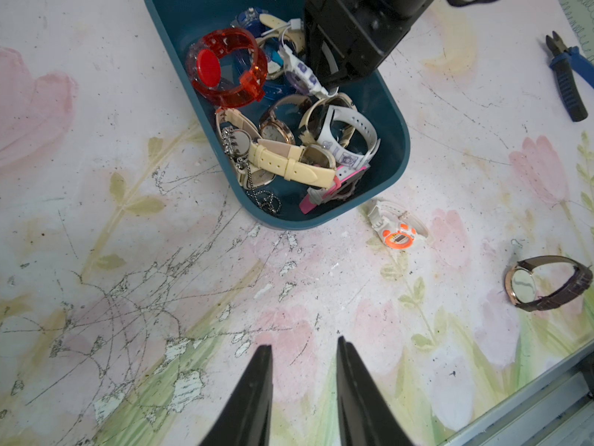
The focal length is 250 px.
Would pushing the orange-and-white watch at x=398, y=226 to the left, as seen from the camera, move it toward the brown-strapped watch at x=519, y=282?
No.

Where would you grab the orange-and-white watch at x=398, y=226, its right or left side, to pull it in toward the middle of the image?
Left.

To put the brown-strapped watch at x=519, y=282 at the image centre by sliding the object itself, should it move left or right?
Left.

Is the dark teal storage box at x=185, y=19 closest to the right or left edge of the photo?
Left.

